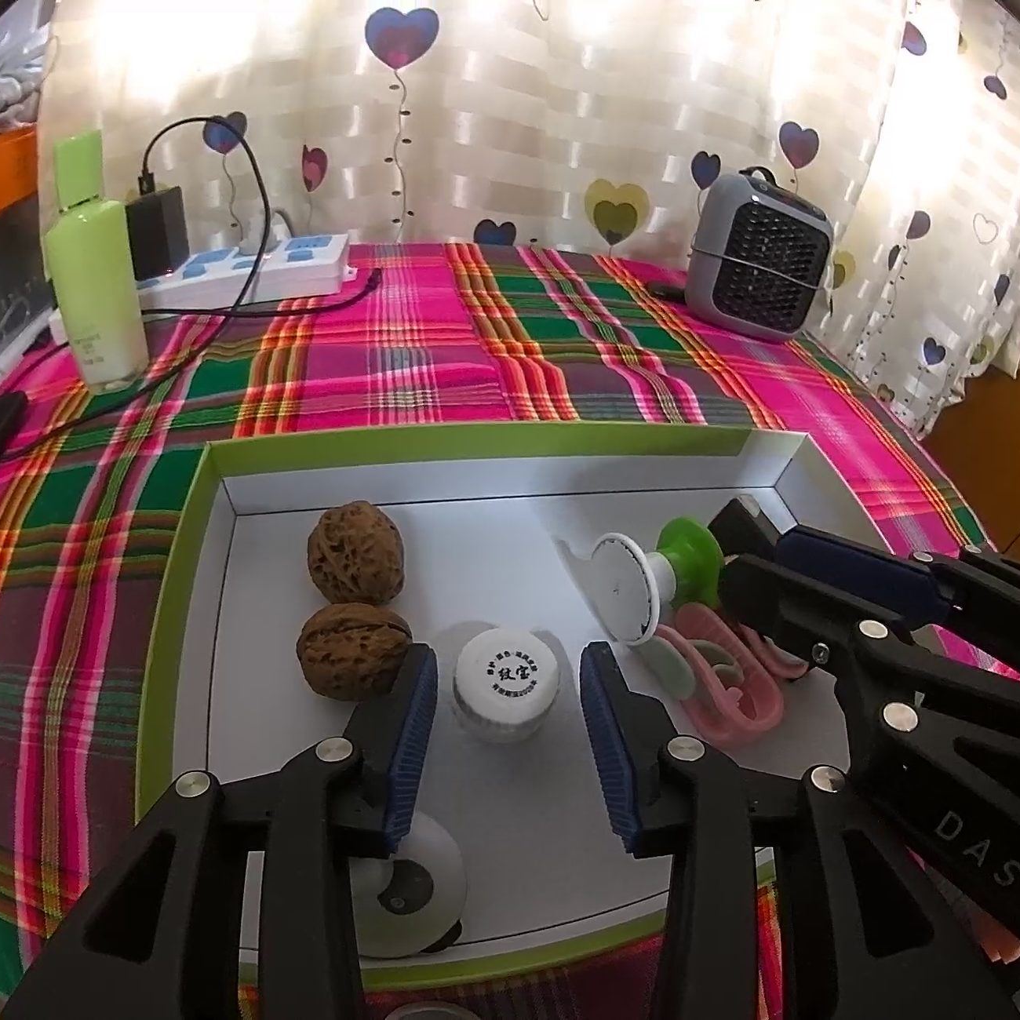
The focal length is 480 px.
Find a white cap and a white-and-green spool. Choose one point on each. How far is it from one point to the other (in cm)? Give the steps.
White cap: pixel (506, 695), depth ≈ 11.1 cm
White-and-green spool: pixel (653, 572), depth ≈ 13.1 cm
Difference in the image plane ≈ 5.0 cm
Depth difference = 13.1 - 11.1 = 2.0 cm
Total distance = √(difference in the image plane² + depth difference²) = √(5.0² + 2.0²) = 5.4 cm
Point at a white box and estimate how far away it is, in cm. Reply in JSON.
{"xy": [508, 478], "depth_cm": 16.9}
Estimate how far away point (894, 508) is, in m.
0.223
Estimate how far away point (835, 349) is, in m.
0.547
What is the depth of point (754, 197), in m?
0.250
